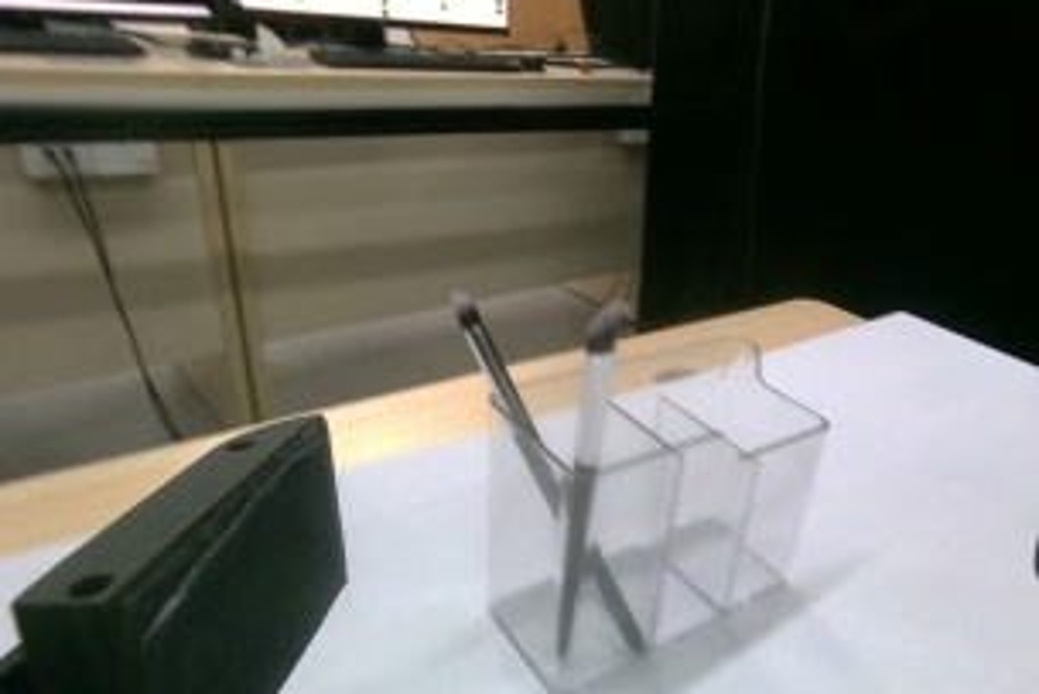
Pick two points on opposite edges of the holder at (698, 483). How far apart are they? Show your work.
True size ≈ 14.4 cm
Edges: (491, 567), (800, 406)
Size in pixels = √((800 - 491)² + (567 - 406)²) = 348 px
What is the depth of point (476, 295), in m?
1.707
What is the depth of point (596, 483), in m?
0.230
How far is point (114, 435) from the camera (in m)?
1.526
